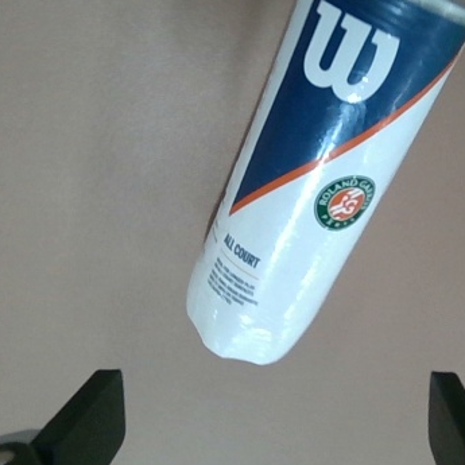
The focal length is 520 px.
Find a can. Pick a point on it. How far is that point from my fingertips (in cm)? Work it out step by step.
Where the fingertips would meet: pixel (276, 400), depth ≈ 16.4 cm
Can: pixel (375, 35), depth ≈ 19.2 cm
Forward = object depth - fingertip depth = 19.2 - 16.4 = 2.8 cm
Right of the fingertips ≈ 3.5 cm
Down from the fingertips ≈ -12.4 cm
Distance = √(forward² + right² + down²) = √(2.8² + 3.5² + (-12.4)²) = 13.2 cm
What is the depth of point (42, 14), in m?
0.25
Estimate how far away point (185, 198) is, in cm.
30.5
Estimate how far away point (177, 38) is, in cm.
25.8
